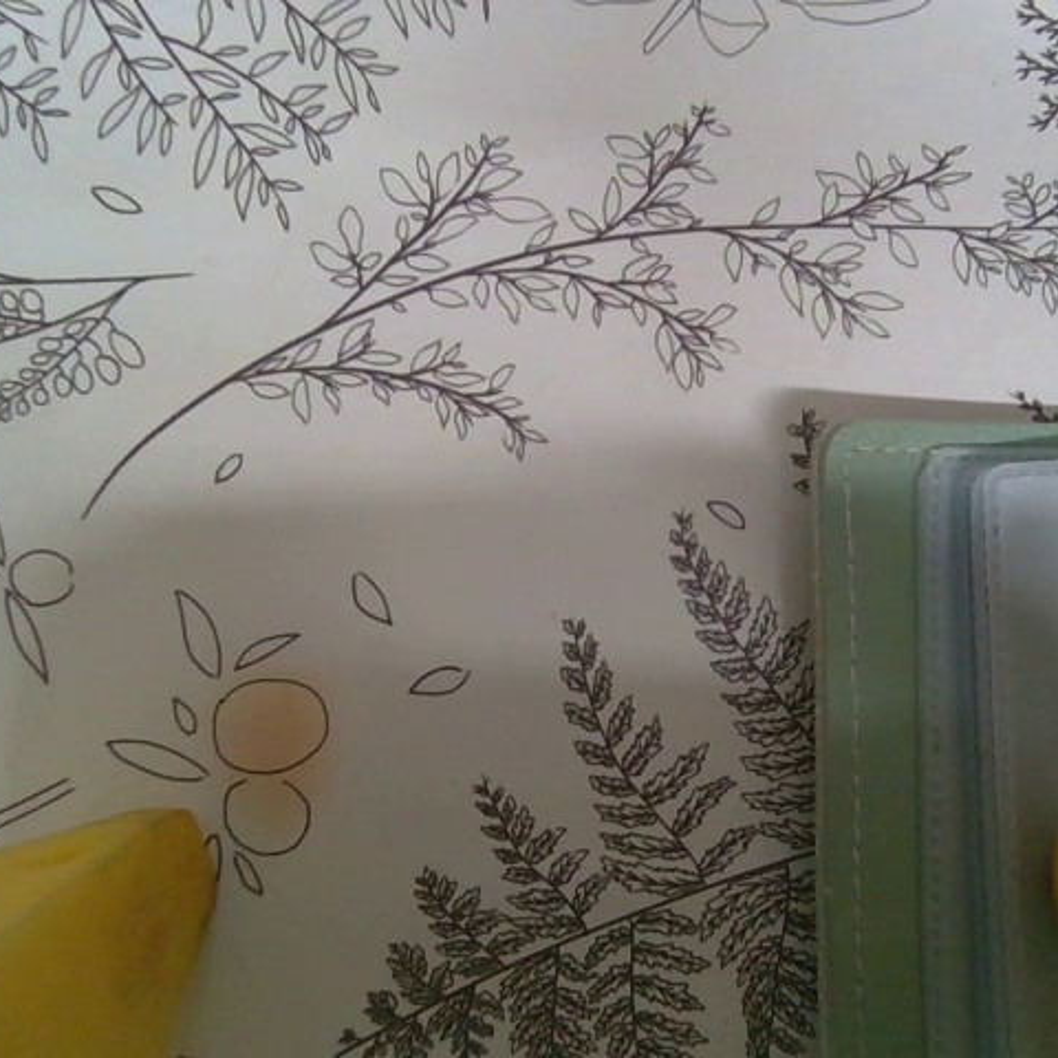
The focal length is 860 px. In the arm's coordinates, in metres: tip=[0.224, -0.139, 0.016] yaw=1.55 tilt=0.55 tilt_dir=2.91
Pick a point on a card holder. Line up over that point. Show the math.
Card holder: pixel (869, 750)
Where the gripper would land: (620, 829)
Gap right in the picture ≈ 0.028 m
Gap up in the picture ≈ 0.010 m
Picture right, in the arm's axes = (cos(yaw), sin(yaw)) = (cos(1.55), sin(1.55)) = (0.021, 1.000)
Picture up, in the arm's axes = (-sin(yaw), cos(yaw)) = (-1.000, 0.021)
Move = gap right × picture right + gap up × picture up = 0.028 × (0.021, 1.000) + 0.010 × (-1.000, 0.021) = (-0.009, 0.028) m
Goal = tip + move = (0.224, -0.139) + (-0.009, 0.028) = (0.215, -0.111) m
Distance to move = √((-0.009)² + 0.028²) = 0.029 m
Already lined up (within 0.02 m)? 0.029 ≥ 0.02, so no
